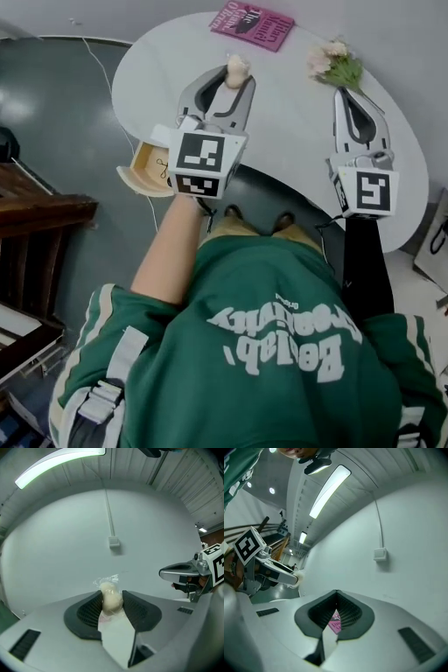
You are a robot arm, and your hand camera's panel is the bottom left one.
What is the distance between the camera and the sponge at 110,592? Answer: 3.9 inches.
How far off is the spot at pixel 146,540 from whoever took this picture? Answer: 23.1 inches.
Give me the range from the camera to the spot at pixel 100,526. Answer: 22.5 inches.
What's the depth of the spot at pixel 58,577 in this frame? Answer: 20.0 inches.
